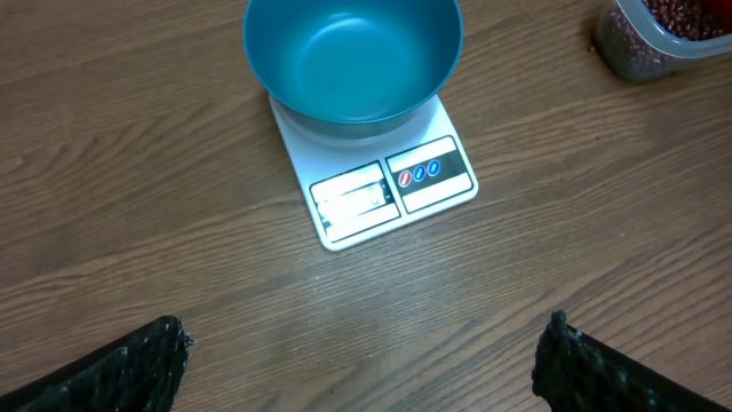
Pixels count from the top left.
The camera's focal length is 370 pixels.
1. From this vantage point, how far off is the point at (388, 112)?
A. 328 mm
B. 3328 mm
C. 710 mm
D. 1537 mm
A
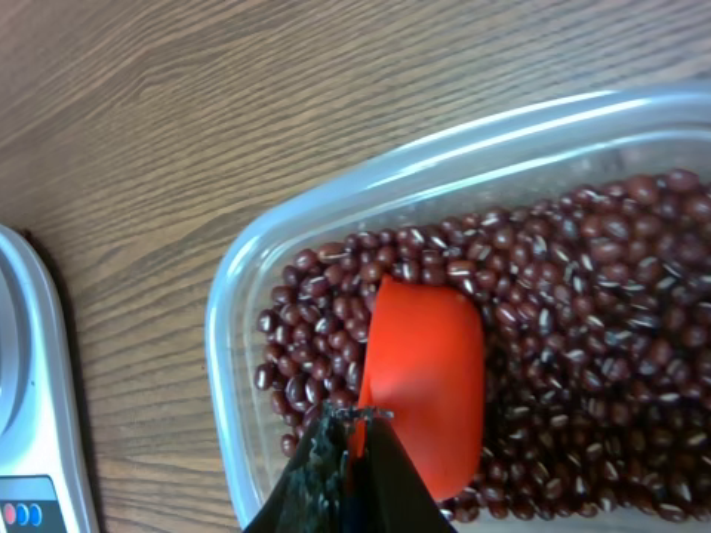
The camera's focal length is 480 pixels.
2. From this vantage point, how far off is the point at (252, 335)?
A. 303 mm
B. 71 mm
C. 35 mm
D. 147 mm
D
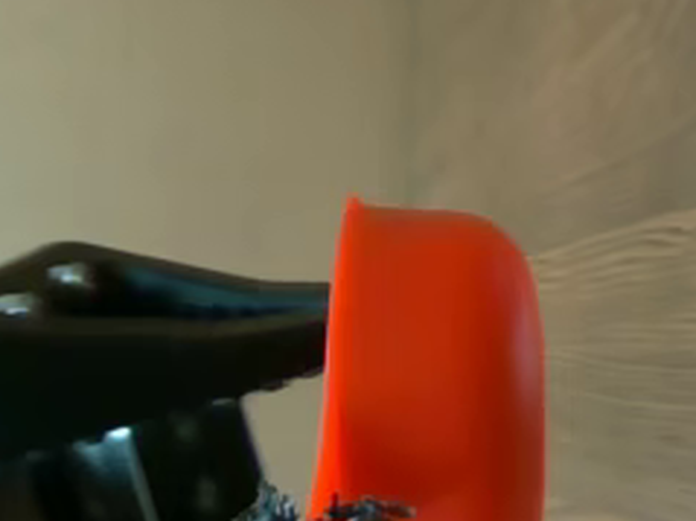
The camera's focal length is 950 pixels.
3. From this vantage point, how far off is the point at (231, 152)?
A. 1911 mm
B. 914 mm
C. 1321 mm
B
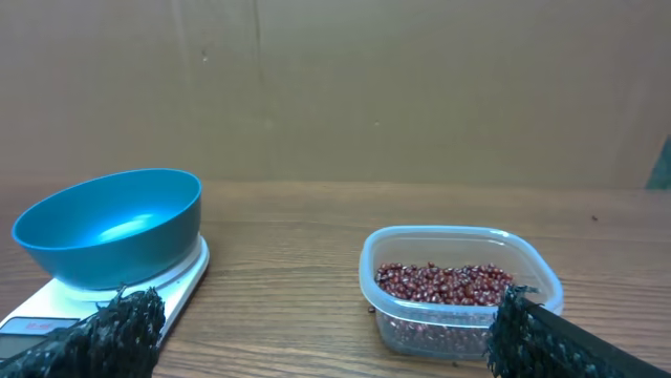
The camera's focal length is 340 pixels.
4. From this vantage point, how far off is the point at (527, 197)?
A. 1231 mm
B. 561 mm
B
